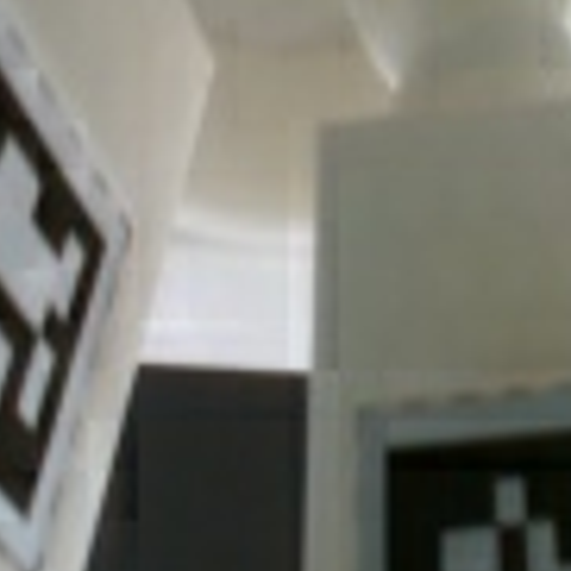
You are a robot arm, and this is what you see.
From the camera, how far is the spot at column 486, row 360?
7.9 centimetres.
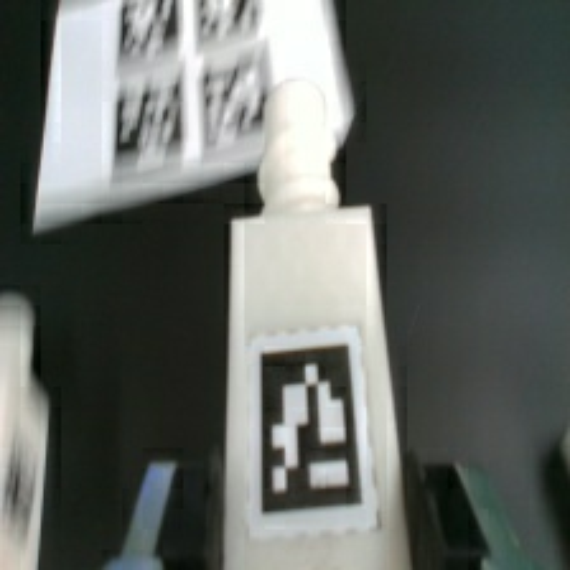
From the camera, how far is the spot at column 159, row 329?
22.7 centimetres.
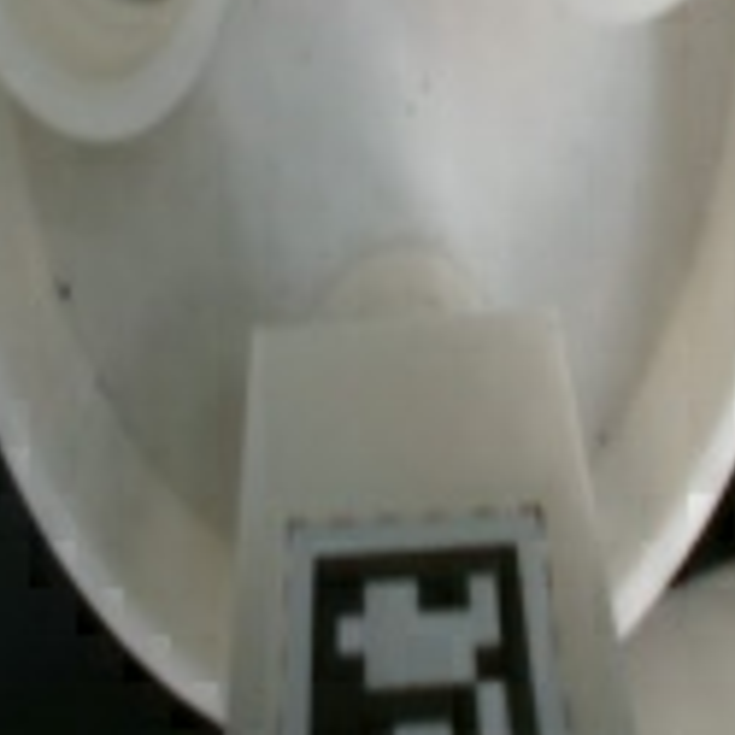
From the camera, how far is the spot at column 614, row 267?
11.1 centimetres.
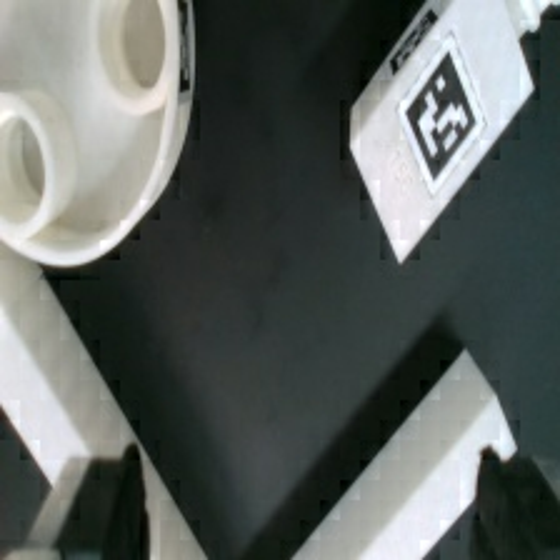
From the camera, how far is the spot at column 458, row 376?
20.2 centimetres.
